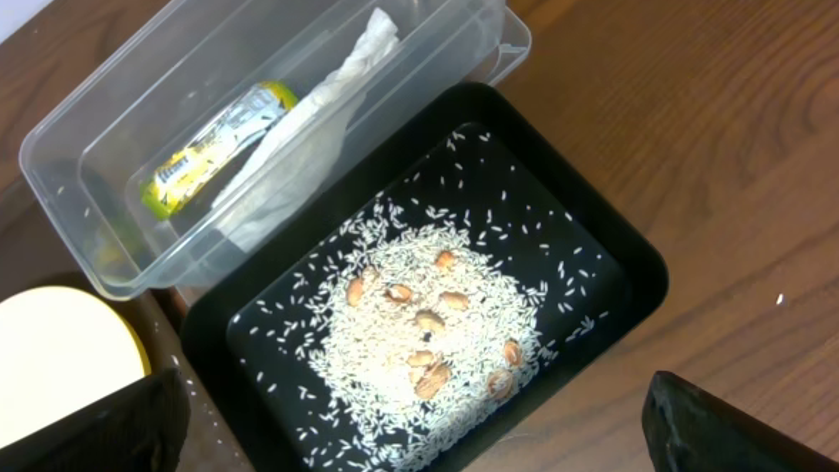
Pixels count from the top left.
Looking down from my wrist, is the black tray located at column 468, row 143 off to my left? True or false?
false
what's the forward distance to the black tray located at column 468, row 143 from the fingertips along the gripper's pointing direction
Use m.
0.264
